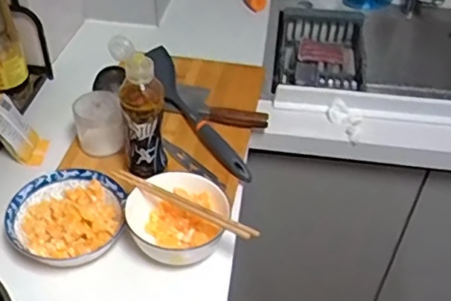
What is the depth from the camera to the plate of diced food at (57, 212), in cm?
83.2
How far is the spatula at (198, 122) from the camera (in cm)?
99.6
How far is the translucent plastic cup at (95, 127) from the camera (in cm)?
95.1
